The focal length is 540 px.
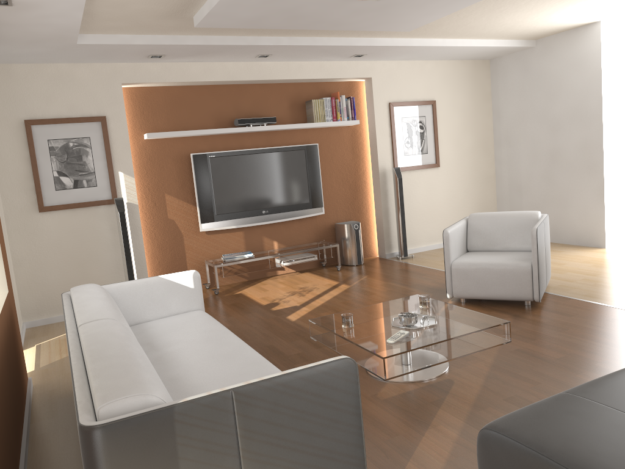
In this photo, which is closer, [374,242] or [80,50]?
[80,50]

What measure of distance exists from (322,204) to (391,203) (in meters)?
0.94

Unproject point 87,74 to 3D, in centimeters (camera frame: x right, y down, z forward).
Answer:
(-223, -159, 536)

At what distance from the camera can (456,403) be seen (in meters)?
2.88

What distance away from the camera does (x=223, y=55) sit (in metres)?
5.58

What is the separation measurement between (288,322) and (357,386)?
9.01 ft

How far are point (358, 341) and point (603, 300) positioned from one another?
2493 millimetres

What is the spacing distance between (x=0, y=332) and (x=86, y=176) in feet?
10.1

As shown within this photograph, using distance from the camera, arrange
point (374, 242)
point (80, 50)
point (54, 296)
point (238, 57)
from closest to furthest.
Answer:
point (80, 50) < point (54, 296) < point (238, 57) < point (374, 242)

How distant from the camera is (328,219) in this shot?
695cm

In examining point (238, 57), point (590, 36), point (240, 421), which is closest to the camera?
point (240, 421)

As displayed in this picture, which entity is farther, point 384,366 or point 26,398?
point 26,398

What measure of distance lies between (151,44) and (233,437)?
4074 mm

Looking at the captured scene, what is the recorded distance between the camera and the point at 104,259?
5561mm

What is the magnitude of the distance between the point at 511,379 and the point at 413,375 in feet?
1.82

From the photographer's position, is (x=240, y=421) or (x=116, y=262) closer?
(x=240, y=421)

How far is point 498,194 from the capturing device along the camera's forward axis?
7.81 metres

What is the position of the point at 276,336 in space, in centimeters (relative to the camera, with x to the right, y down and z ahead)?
(-29, 81, 431)

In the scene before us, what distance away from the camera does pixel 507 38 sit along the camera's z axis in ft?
21.5

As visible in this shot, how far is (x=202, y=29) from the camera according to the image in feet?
15.7

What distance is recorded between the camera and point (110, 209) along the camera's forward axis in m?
5.55

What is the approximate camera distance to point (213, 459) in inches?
66.8

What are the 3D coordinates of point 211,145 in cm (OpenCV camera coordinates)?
(-116, -103, 621)
